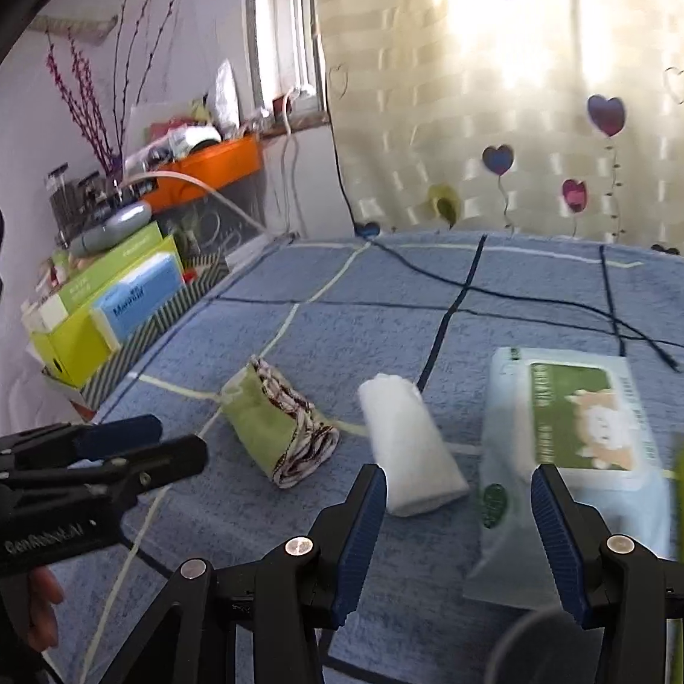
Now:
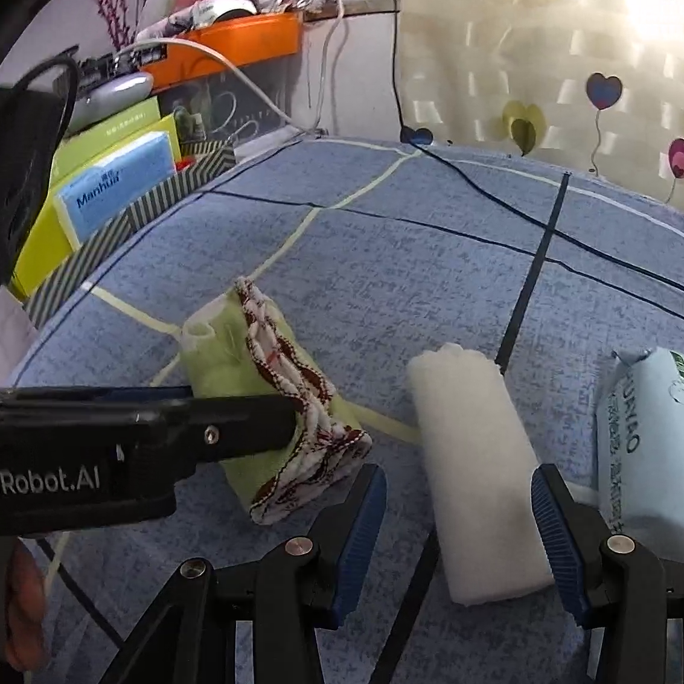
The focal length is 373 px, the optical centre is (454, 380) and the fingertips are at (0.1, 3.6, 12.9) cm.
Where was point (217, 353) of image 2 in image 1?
[245, 401]
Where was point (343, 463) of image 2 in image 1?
[325, 448]
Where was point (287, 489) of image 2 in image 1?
[292, 463]
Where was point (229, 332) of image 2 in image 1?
[251, 388]
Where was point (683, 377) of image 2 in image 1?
[512, 360]
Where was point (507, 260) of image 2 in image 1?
[427, 317]
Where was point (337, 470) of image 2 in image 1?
[322, 453]
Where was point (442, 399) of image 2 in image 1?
[379, 405]
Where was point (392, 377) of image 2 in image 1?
[354, 402]
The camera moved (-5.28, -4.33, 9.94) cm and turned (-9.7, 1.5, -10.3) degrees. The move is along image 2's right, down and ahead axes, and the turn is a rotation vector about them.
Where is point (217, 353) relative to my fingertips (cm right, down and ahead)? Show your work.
Match in image 1: (245, 401)
Lens distortion: large, but it has little effect on this depth
With the camera's turn undone = (245, 401) rotated by (9.7, -1.5, 10.3) degrees = (234, 298)
Disparity in y = 298 − 353 = -55 px
Pixels from centre = 298 − 380 = -82 px
Depth = (focal length × move down − pixels from centre × move ahead) / disparity = (373 × (-4.33) − (-82) × 9.94) / (-55) = (-1615.09 − (-815.08)) / (-55) = -800.01 / (-55) = 14.5 cm
Right of the camera ≈ -10.9 cm
Down from the camera ≈ -1.3 cm
Offset = (right, down, depth) − fingertips = (-10.9, -1.3, 14.5) − (0.1, 3.6, 12.9) = (-11.0, -4.9, 1.6) cm
Between the fingers? no
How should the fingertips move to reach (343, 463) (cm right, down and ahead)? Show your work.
Match in image 1: (325, 448)
Lens distortion: small
With the camera's turn undone = (325, 448) rotated by (9.7, -1.5, 10.3) degrees = (311, 360)
Disparity in y = 360 − 463 = -103 px
Pixels from centre = 360 − 380 = -20 px
Depth = (focal length × move down − pixels from centre × move ahead) / disparity = (373 × (-4.33) − (-20) × 9.94) / (-103) = (-1615.09 − (-198.8)) / (-103) = -1416.29 / (-103) = 13.8 cm
Right of the camera ≈ -4.3 cm
Down from the camera ≈ 3.2 cm
Offset = (right, down, depth) − fingertips = (-4.3, 3.2, 13.8) − (0.1, 3.6, 12.9) = (-4.4, -0.4, 0.9) cm
Between the fingers? maybe
